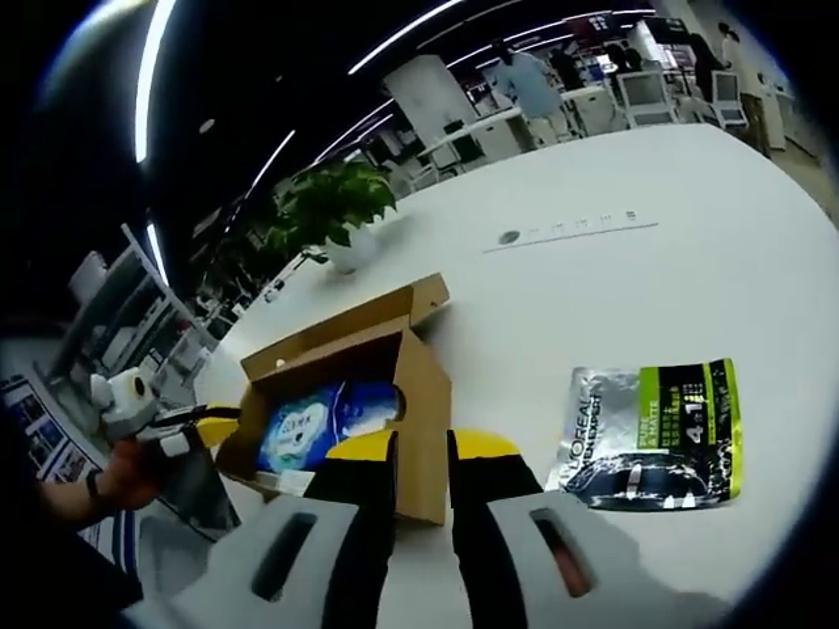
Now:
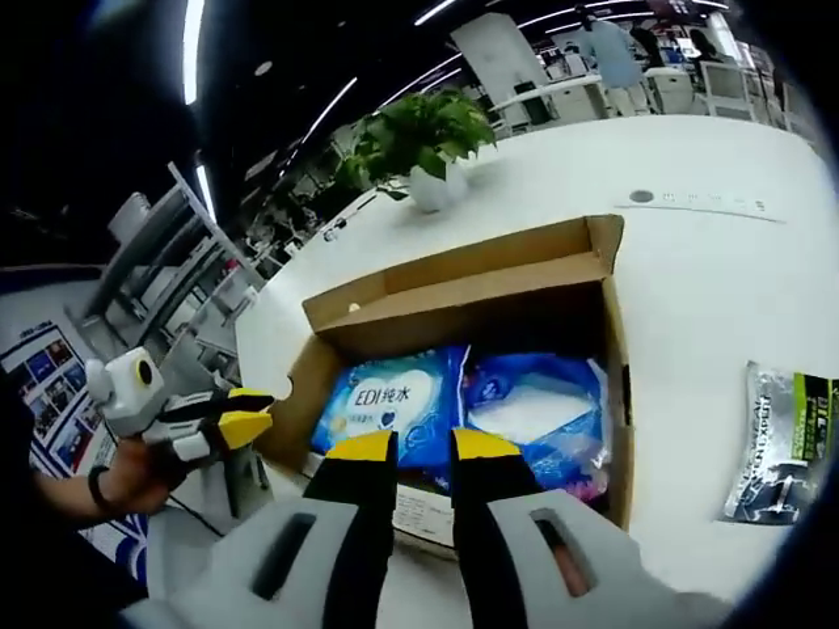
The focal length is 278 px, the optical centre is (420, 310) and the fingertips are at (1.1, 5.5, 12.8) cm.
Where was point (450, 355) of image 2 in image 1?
[334, 390]
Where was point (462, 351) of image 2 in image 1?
[339, 386]
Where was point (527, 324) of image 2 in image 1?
[374, 364]
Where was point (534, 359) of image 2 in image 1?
[383, 386]
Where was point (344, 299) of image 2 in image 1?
[272, 356]
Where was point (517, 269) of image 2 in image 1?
[379, 324]
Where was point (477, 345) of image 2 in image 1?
[352, 380]
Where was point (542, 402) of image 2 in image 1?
[384, 415]
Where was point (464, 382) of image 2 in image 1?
[342, 407]
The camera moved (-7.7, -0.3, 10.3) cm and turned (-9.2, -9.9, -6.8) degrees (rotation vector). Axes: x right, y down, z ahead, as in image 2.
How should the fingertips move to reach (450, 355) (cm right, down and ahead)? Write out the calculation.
Match in image 1: (334, 390)
Lens distortion: too large to triangulate
Depth by eye ≈ 21.5 cm
Right of the camera = (x - centre x) * depth / focal length = (450 - 420) * 21.5 / 278 = 2.3 cm
Down from the camera = (y - centre y) * depth / focal length = (355 - 310) * 21.5 / 278 = 3.5 cm
Offset = (right, down, depth) - fingertips = (2.3, 3.5, 21.5) - (1.1, 5.5, 12.8) = (1.2, -2.0, 8.7) cm
Between the fingers? no
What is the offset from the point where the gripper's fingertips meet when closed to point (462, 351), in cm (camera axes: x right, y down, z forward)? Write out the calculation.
Match in image 1: (339, 386)
Lens distortion: too large to triangulate
Depth by eye ≈ 21.3 cm
Right of the camera = (x - centre x) * depth / focal length = (462 - 420) * 21.3 / 278 = 3.2 cm
Down from the camera = (y - centre y) * depth / focal length = (351 - 310) * 21.3 / 278 = 3.1 cm
Offset = (right, down, depth) - fingertips = (3.2, 3.1, 21.3) - (1.1, 5.5, 12.8) = (2.1, -2.4, 8.5) cm
Between the fingers? no
